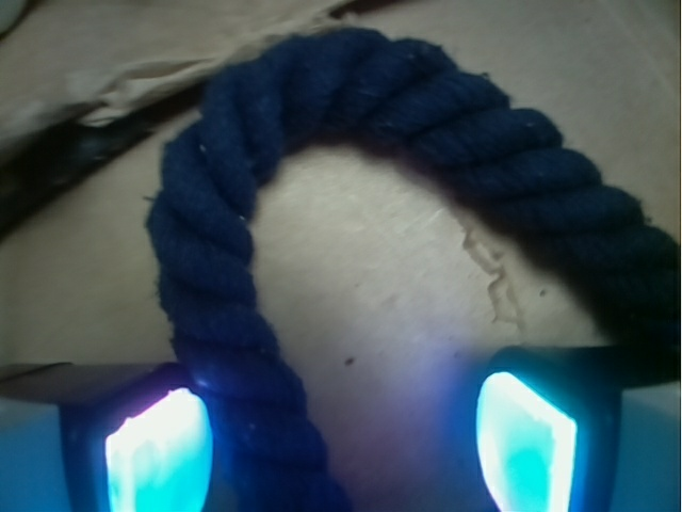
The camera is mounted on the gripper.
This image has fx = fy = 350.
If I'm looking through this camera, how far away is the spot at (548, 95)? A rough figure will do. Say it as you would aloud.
seven centimetres

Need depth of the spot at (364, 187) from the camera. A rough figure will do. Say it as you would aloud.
seven centimetres

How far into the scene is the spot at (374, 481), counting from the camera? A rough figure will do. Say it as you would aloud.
seven centimetres

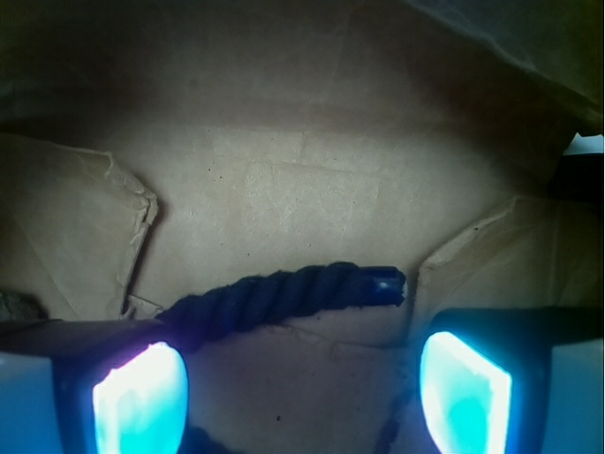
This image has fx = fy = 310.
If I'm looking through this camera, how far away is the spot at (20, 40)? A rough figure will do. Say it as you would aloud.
nine centimetres

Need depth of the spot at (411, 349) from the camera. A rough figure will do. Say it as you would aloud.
eleven centimetres

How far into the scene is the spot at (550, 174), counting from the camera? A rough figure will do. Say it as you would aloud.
ten centimetres

